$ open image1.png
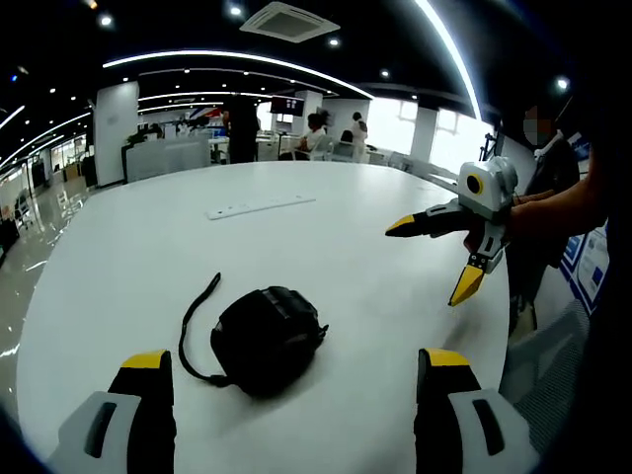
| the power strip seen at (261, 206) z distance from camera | 49.4 centimetres |
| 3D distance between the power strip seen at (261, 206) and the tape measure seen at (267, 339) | 41.3 centimetres |
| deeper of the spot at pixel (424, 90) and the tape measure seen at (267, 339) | the spot at pixel (424, 90) |
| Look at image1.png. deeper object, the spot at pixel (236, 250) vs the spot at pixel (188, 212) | the spot at pixel (188, 212) |
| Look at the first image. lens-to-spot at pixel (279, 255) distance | 33.3 centimetres |
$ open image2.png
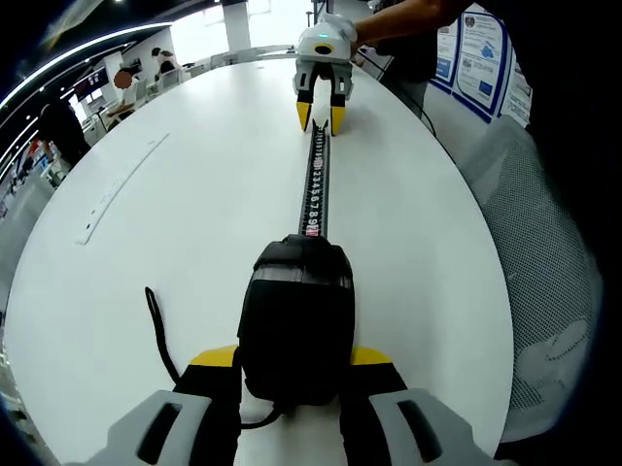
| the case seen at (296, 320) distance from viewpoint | 7.6 centimetres |
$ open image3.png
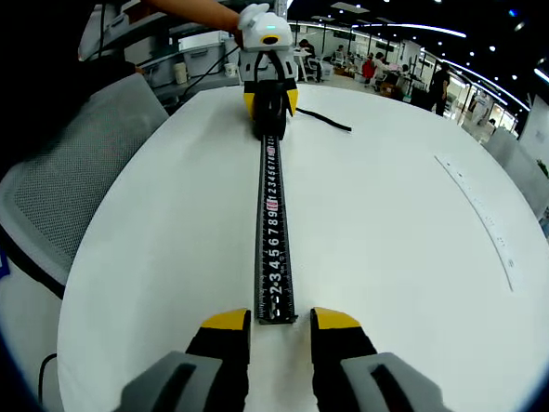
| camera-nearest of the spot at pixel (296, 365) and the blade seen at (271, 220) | the spot at pixel (296, 365) |
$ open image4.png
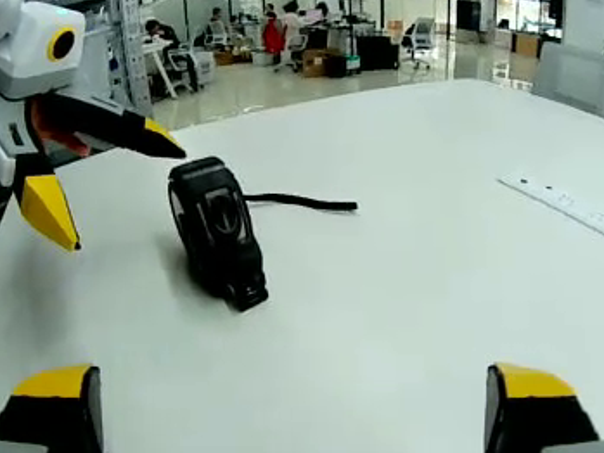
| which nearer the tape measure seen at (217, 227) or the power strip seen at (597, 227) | the tape measure |
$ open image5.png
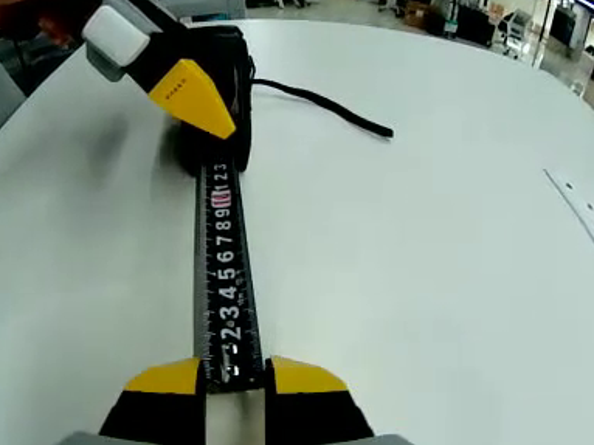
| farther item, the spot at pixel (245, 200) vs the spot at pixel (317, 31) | the spot at pixel (317, 31) |
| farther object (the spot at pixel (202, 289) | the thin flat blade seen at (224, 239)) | the thin flat blade seen at (224, 239) |
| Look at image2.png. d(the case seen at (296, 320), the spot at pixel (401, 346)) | 11.3 centimetres |
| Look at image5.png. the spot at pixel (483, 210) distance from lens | 22.5 centimetres |
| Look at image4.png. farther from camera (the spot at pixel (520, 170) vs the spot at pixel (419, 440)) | the spot at pixel (520, 170) |
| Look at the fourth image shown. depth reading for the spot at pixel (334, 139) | 52.8 centimetres |
